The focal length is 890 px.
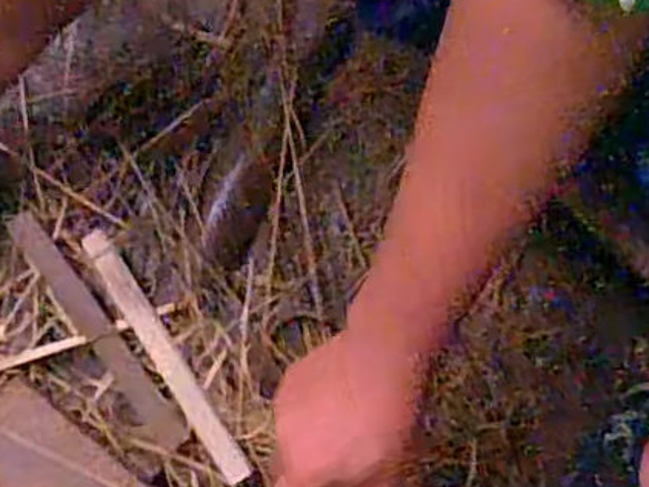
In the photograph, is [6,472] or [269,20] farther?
[269,20]

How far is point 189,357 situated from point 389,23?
0.31 meters

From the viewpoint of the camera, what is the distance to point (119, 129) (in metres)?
0.71

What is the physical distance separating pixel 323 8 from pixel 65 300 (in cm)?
31.0

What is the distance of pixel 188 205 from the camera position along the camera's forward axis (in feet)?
2.31

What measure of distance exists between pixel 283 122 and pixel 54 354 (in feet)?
0.84

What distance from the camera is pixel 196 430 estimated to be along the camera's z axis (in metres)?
0.65

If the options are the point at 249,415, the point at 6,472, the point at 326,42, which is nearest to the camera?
the point at 6,472

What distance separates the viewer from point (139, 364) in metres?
0.67

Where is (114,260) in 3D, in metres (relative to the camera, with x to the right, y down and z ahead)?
(-0.162, 0.013, 0.683)

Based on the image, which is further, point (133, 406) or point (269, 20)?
point (269, 20)

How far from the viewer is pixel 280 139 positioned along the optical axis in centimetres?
71.9

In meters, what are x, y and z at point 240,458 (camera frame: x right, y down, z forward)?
(-0.061, 0.155, 0.645)

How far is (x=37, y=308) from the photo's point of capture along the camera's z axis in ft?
2.27

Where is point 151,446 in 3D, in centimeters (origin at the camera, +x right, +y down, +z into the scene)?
(-12.6, 14.7, 64.8)

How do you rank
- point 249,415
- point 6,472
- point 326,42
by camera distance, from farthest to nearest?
point 326,42 > point 249,415 > point 6,472

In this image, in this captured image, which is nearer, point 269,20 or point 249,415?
point 249,415

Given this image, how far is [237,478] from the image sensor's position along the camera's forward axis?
25.18 inches

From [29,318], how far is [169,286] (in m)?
0.11

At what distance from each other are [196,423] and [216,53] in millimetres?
298

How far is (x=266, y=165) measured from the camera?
2.350 feet

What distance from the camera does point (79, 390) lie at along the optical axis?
26.51 inches

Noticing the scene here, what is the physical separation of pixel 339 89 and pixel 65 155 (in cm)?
22.5
